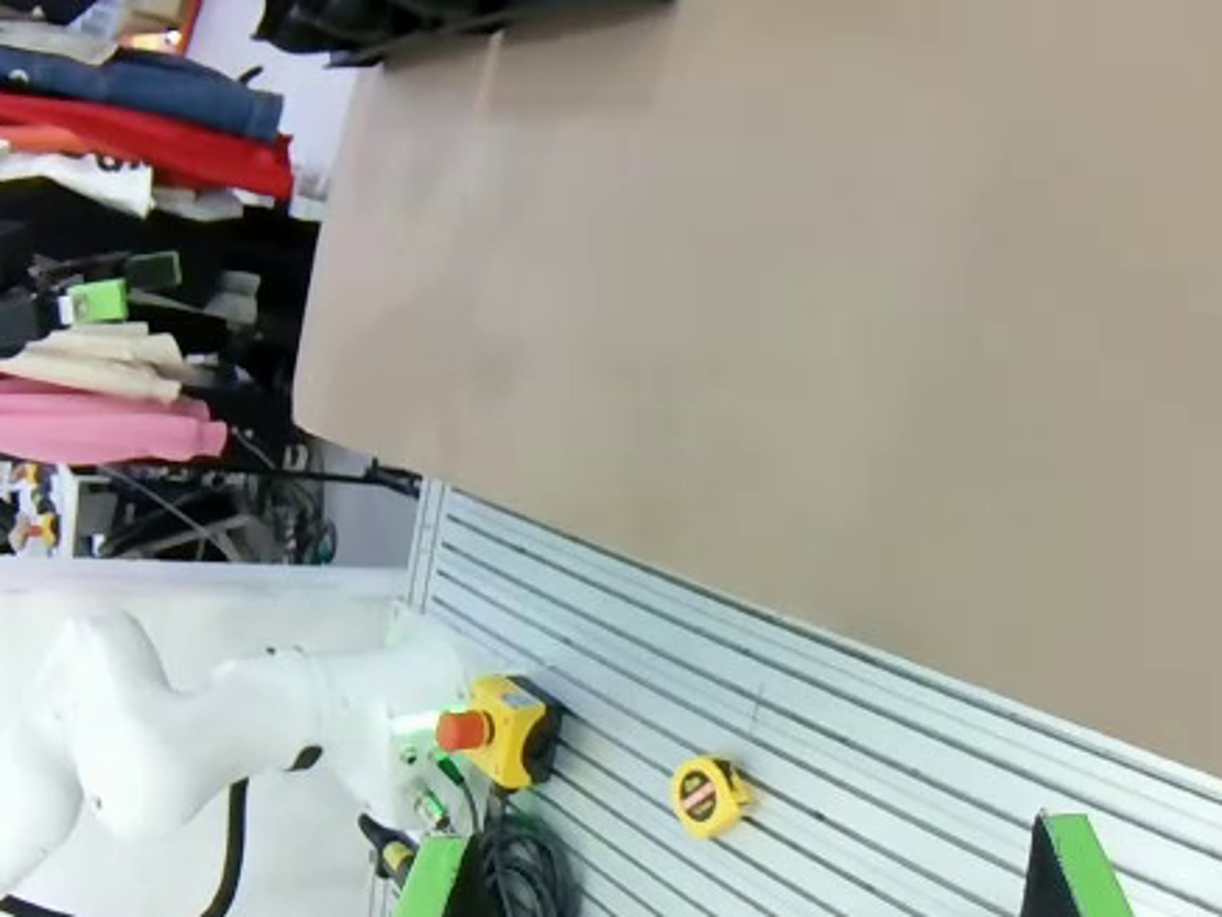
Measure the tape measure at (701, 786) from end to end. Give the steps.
Real size ≈ 6.1 cm
Edges: (684, 763), (731, 826)
Size in the image = sqrt((731 - 684)^2 + (826 - 763)^2) = 79 px
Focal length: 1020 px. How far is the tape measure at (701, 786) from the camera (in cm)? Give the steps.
Depth = focal length * real size / size in the image = 1020 * 6.1 / 79 = 78.8 cm
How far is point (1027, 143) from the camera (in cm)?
45.4
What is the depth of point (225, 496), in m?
3.349
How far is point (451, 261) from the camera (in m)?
0.799
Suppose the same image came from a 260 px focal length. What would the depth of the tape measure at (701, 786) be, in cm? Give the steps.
Depth = focal length * real size / size in the image = 260 * 6.1 / 79 = 20.1 cm
